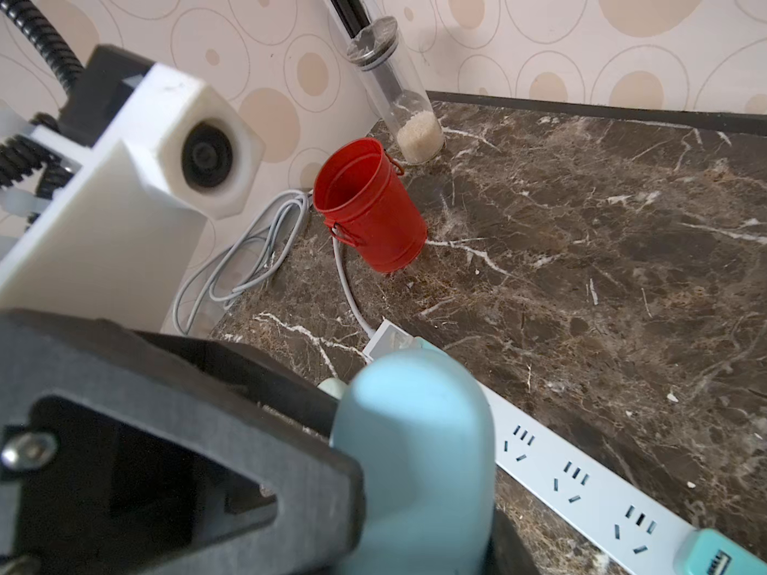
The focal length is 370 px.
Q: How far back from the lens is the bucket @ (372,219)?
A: About 399 mm.
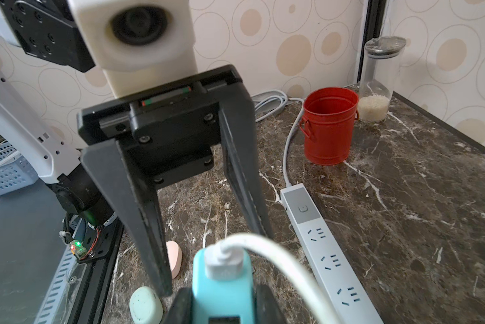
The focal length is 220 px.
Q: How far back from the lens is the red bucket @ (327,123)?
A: About 401 mm.
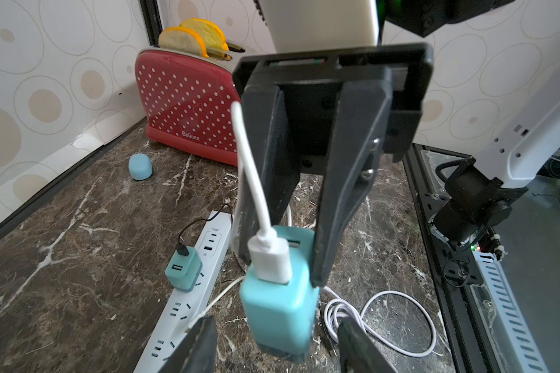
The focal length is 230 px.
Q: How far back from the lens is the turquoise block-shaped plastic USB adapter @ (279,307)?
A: About 78 mm.
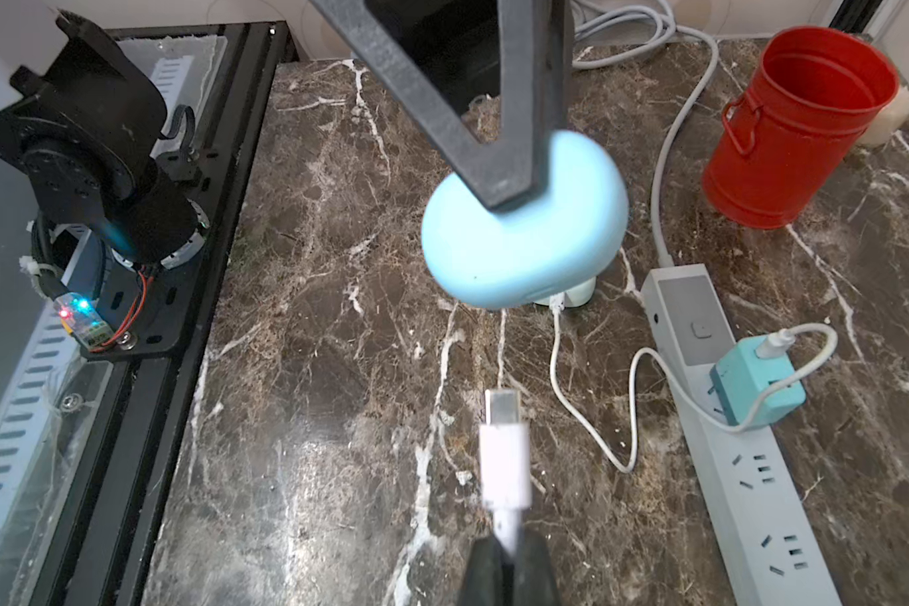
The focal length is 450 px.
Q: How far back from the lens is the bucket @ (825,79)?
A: About 362 mm.
